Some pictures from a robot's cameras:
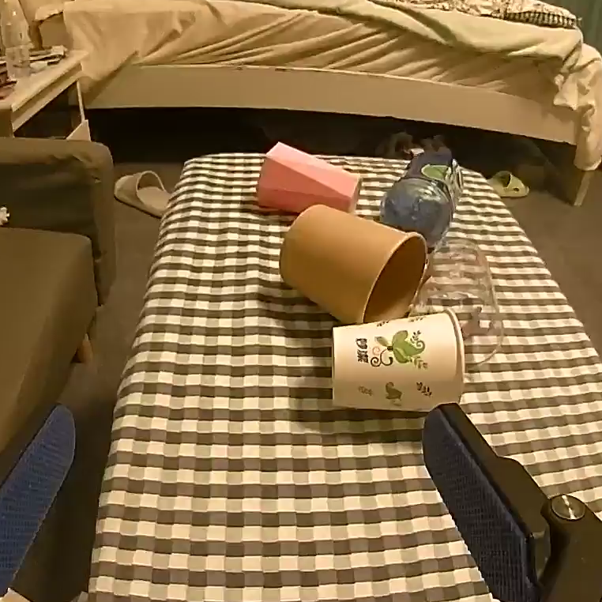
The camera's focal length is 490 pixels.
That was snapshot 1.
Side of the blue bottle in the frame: right.
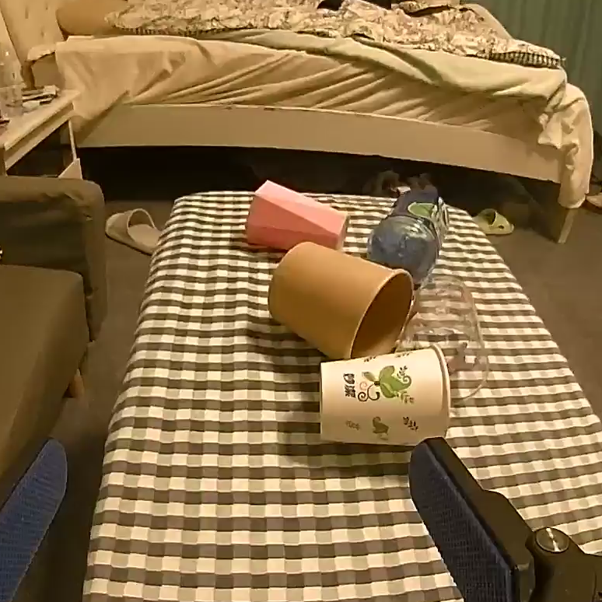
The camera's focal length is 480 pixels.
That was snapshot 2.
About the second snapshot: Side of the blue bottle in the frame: right.
